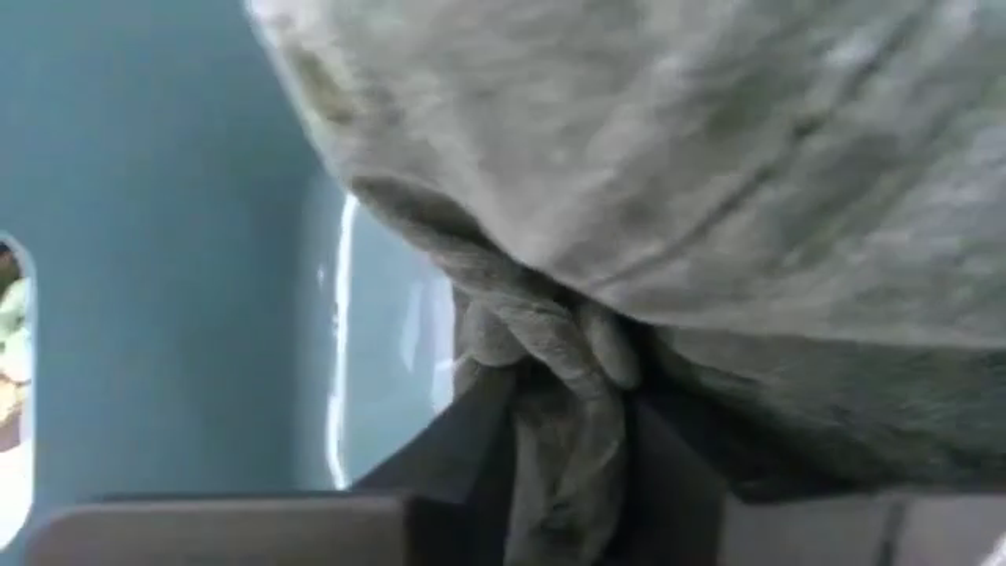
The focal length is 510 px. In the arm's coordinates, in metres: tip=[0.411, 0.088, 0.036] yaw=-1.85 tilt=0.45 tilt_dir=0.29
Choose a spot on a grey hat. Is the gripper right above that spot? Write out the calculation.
Grey hat: pixel (662, 173)
Where the gripper would land: (554, 377)
Gap right in the picture ~ 0.021 m
Gap up in the picture ~ 0.030 m
Picture right, in the arm's axes = (cos(yaw), sin(yaw)) = (cos(-1.85), sin(-1.85)) = (-0.276, -0.961)
Picture up, in the arm's axes = (-sin(yaw), cos(yaw)) = (0.961, -0.276)
Move = gap right * picture right + gap up * picture up = 0.021 * (-0.276, -0.961) + 0.030 * (0.961, -0.276) = (0.023, -0.028) m
Goal = tip + move = (0.411, 0.088) + (0.023, -0.028) = (0.434, 0.060) m
Length of the move = sqrt(0.023**2 + (-0.028)**2) = 0.036 m
Lined up (within 0.02 m)? 0.036 >= 0.02, so no
